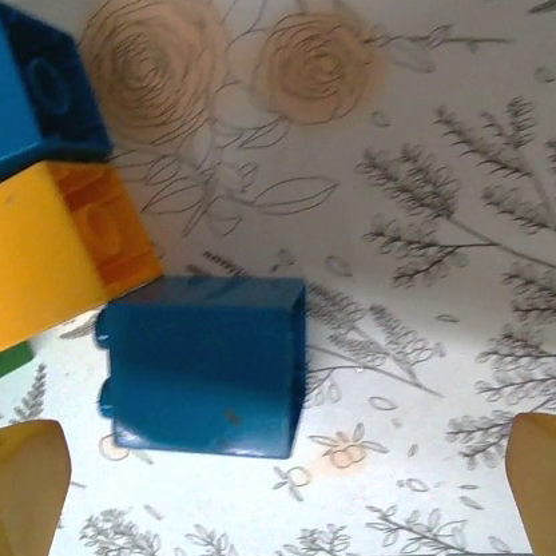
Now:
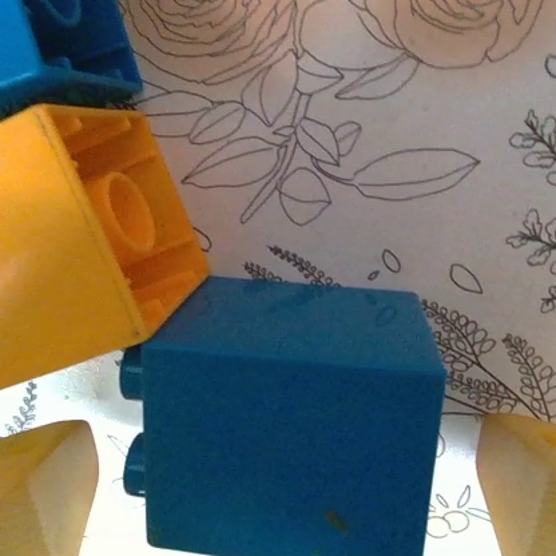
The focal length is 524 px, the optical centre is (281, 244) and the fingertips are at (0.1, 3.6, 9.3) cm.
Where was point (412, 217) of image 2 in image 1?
[297, 225]
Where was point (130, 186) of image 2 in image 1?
[103, 213]
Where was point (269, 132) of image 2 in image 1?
[197, 174]
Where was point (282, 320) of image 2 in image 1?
[200, 294]
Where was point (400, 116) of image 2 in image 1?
[282, 157]
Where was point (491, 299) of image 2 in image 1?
[357, 279]
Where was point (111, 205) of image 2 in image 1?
[88, 222]
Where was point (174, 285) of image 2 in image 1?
[133, 276]
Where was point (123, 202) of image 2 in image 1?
[97, 222]
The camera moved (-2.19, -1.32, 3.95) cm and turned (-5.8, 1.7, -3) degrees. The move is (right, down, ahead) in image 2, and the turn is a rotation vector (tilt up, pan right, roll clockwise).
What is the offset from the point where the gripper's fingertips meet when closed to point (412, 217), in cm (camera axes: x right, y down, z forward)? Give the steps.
In image 1: (297, 225)
Lens distortion: small
Corrected for the turn = (297, 225) rotated by (5.8, -1.7, 3) degrees = (284, 172)
Shift in x = 284 − 412 = -128 px
Pixels from centre = 284 − 281 = 3 px
Depth = (focal length × move right − pixels from centre × move ahead) / shift = (524 × (-2.19) − 3 × 3.95) / (-128) = (-1147.56 − 11.85) / (-128) = -1159.41 / (-128) = 9.1 cm
Right of the camera = (x − centre x) × depth / focal length = (412 − 281) × 9.1 / 524 = 2.3 cm
Down from the camera = (y − centre y) × depth / focal length = (217 − 244) × 9.1 / 524 = -0.5 cm
Offset = (right, down, depth) − fingertips = (2.3, -0.5, 9.1) − (0.1, 3.6, 9.3) = (2.2, -4.1, -0.2) cm
Between the fingers? no
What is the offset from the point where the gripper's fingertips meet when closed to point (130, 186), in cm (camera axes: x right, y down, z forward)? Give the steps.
In image 1: (103, 213)
Lens distortion: small
Corrected for the turn = (103, 213) rotated by (5.8, -1.7, 3) degrees = (86, 149)
Shift in x = 86 − 130 = -44 px
Pixels from centre = 86 − 281 = -195 px
Depth = (focal length × move right − pixels from centre × move ahead) / shift = (524 × (-2.19) − (-195) × 3.95) / (-44) = (-1147.56 − (-770.25)) / (-44) = -377.31 / (-44) = 8.6 cm
Right of the camera = (x − centre x) × depth / focal length = (130 − 281) × 8.6 / 524 = -2.5 cm
Down from the camera = (y − centre y) × depth / focal length = (186 − 244) × 8.6 / 524 = -1.0 cm
Offset = (right, down, depth) − fingertips = (-2.5, -1.0, 8.6) − (0.1, 3.6, 9.3) = (-2.6, -4.6, -0.7) cm
Between the fingers? no
